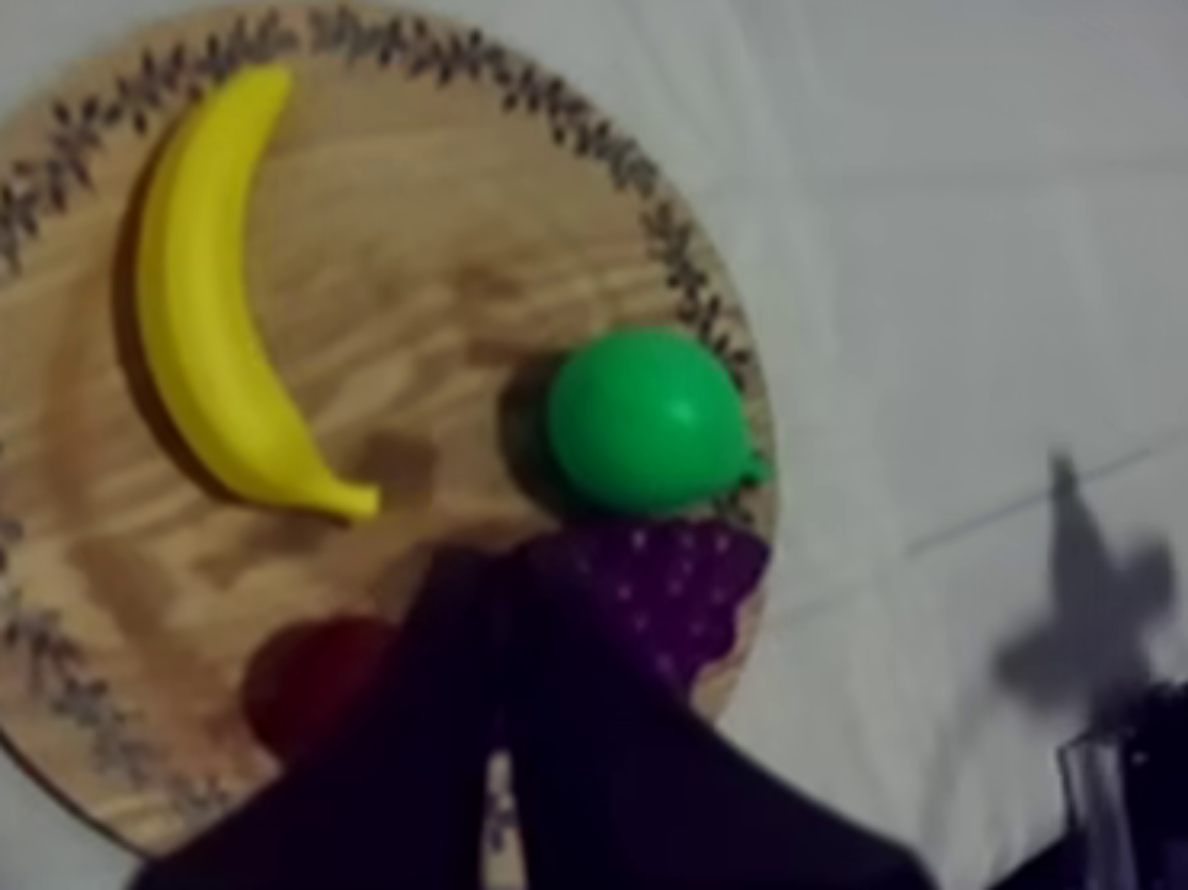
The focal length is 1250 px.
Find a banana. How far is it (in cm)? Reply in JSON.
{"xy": [219, 382], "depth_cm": 37.5}
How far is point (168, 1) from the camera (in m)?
0.446
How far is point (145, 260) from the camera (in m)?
0.384
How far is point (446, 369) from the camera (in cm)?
45.4
